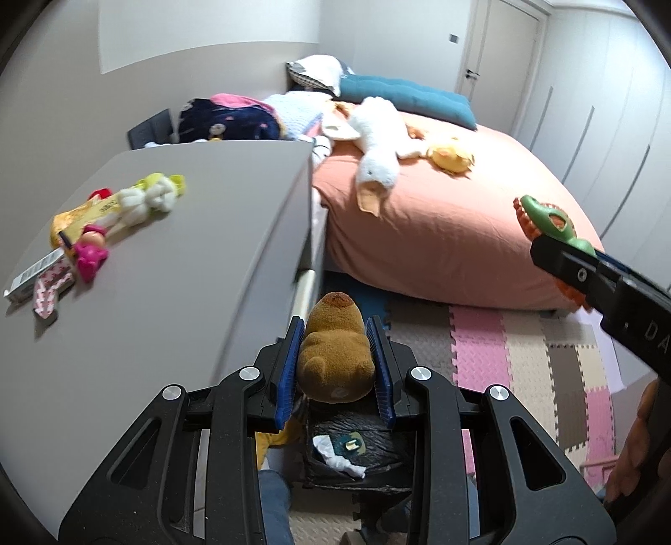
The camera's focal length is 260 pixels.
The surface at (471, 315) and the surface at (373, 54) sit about 2.66 m from each other.
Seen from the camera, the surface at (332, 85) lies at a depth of 1.47 m.
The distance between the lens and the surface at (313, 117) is 0.96 m.
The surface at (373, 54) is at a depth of 2.02 m.
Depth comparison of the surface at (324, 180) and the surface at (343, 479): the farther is the surface at (324, 180).
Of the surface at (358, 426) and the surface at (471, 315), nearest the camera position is the surface at (358, 426).
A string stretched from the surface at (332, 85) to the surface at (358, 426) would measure 1.93 m.
